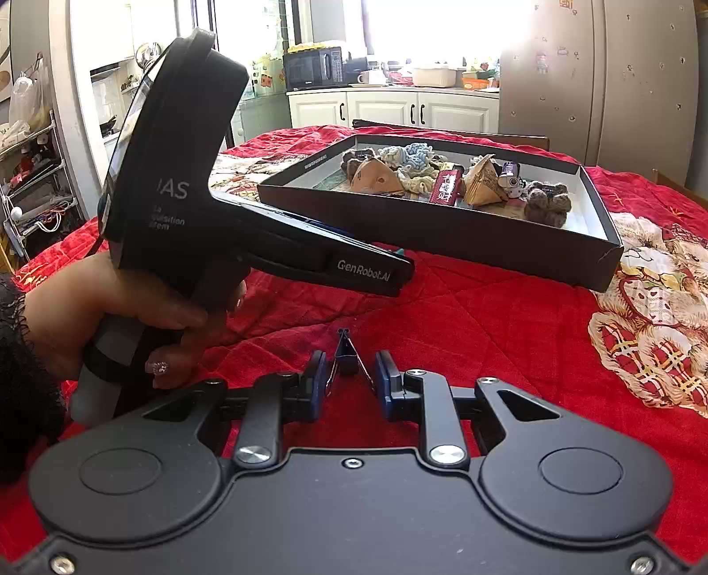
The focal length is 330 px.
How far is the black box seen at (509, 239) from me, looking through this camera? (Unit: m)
about 0.217 m
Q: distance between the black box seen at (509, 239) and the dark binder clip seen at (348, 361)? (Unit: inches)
about 5.7 in
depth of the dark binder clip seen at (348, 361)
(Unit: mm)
about 159 mm
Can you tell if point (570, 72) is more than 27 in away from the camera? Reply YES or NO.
YES
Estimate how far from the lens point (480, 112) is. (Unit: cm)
about 147.5 cm
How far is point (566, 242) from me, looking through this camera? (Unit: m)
about 0.194 m
